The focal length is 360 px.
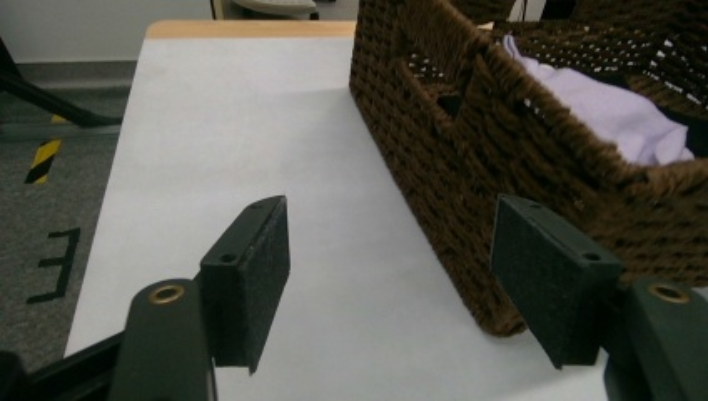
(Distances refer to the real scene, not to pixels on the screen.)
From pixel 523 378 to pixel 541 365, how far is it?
0.047ft

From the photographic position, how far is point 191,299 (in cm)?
6.4

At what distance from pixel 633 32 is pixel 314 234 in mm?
420

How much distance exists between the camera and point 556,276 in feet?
0.247

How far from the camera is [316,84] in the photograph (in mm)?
361

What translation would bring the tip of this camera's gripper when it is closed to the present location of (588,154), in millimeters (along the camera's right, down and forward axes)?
(77, -25, 20)

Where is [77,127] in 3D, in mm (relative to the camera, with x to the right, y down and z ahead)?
(-893, -235, 1158)

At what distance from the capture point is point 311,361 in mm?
185

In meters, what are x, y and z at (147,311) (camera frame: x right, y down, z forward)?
(-0.035, 0.019, 0.062)

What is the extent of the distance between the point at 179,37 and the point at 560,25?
1.329ft

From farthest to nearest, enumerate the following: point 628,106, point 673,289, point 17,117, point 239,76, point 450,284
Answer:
point 17,117
point 239,76
point 628,106
point 450,284
point 673,289

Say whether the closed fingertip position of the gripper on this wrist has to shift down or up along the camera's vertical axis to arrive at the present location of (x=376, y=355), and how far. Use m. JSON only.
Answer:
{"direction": "down", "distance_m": 0.074}

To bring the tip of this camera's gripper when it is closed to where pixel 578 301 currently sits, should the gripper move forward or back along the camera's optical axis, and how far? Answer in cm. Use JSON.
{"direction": "back", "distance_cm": 4.4}

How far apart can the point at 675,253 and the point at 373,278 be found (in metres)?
0.154

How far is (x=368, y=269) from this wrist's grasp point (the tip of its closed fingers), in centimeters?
11.7

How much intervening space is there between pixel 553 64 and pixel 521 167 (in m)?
0.296

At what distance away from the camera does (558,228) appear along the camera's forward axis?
8.2cm

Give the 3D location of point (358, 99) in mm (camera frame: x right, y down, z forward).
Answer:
(3, -93, 333)

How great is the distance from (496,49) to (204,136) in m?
0.227

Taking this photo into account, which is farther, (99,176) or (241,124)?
(99,176)

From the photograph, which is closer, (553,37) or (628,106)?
(628,106)

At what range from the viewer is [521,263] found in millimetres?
88

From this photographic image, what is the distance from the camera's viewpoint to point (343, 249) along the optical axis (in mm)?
234

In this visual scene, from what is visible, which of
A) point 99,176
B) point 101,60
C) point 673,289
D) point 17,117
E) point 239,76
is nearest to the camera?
point 673,289

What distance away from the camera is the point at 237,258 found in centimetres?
7.0

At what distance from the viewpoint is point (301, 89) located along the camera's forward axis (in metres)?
0.352
